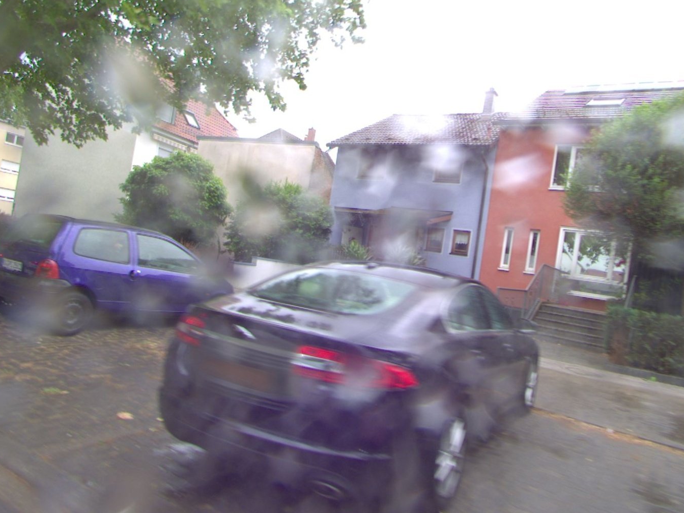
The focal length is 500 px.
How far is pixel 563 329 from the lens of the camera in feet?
41.1

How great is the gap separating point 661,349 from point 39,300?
976 centimetres

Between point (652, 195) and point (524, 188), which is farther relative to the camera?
point (524, 188)

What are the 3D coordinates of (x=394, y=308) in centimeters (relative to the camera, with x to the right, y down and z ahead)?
(35, 33, 334)

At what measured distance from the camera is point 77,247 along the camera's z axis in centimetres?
682

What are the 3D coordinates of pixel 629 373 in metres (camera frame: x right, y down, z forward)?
(5.35, 2.08, 8.96)

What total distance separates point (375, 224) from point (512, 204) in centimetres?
662

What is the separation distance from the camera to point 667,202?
8844 millimetres

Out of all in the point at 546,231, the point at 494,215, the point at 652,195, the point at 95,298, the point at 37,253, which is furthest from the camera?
the point at 494,215

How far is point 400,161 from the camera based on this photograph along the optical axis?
19645 mm

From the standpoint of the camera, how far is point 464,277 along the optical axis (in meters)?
17.7

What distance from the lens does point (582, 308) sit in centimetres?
1527

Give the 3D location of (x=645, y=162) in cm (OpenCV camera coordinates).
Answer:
(613, -182, 970)

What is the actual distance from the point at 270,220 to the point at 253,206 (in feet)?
4.13

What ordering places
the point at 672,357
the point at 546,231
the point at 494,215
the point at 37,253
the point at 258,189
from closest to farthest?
the point at 37,253
the point at 672,357
the point at 546,231
the point at 494,215
the point at 258,189

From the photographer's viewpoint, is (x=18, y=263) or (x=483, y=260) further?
(x=483, y=260)

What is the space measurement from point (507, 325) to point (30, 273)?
5605mm

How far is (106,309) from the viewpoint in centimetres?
684

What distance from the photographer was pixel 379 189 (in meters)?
20.1

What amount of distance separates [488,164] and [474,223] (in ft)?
6.81

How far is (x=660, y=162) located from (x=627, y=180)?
0.74m

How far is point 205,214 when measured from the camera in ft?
69.4

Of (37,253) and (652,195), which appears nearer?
(37,253)
